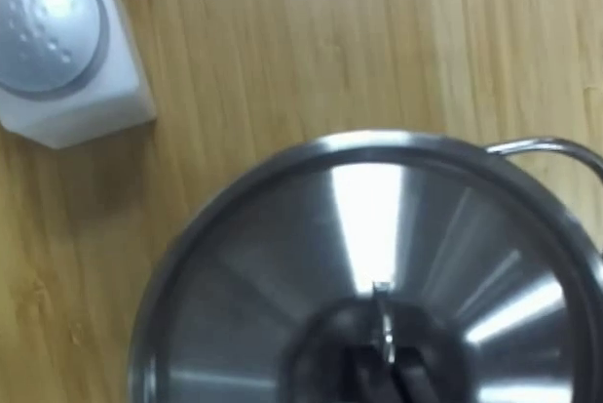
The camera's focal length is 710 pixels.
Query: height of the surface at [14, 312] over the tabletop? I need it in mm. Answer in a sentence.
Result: Its height is 0 millimeters.
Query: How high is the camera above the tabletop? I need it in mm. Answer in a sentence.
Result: It's 231 millimeters up.
